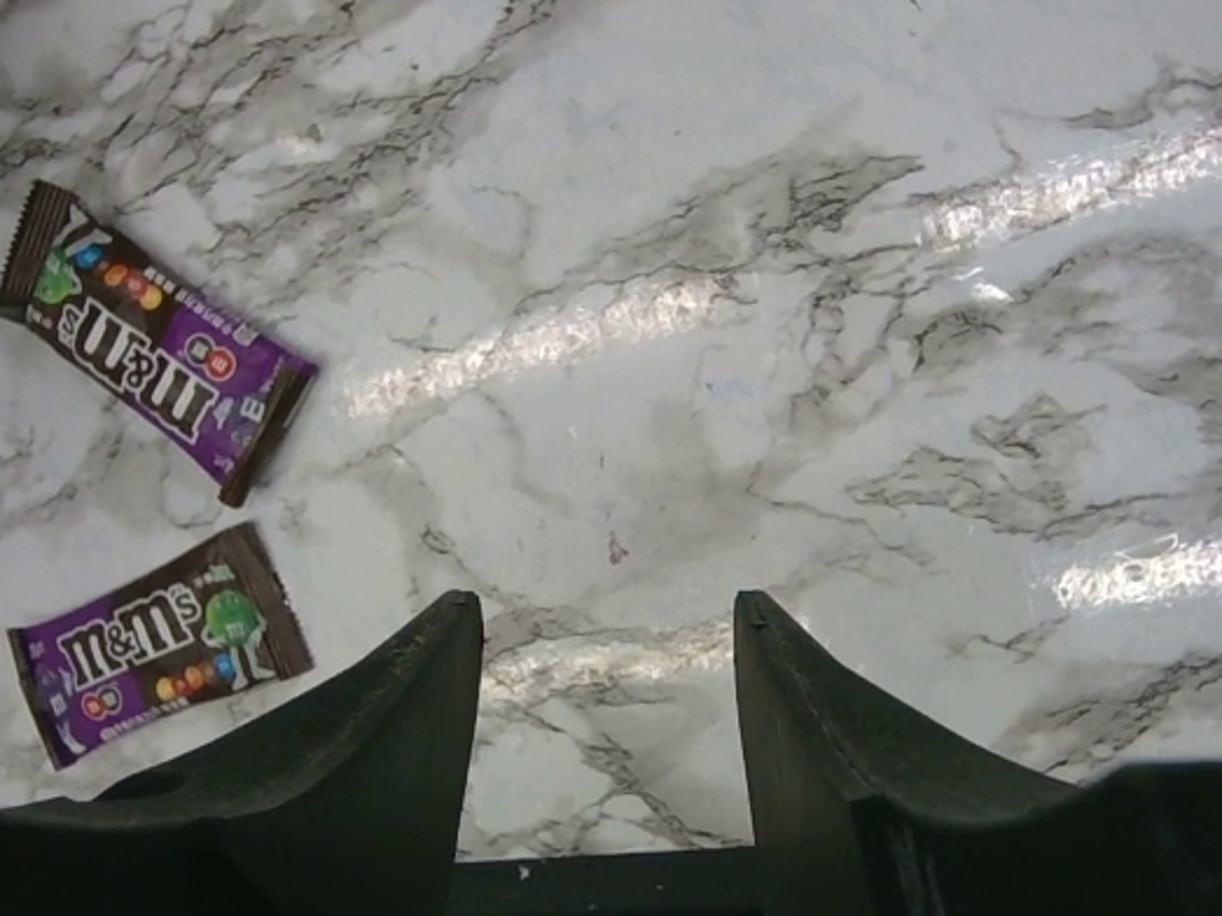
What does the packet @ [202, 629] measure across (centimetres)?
Roughly 5.5 centimetres
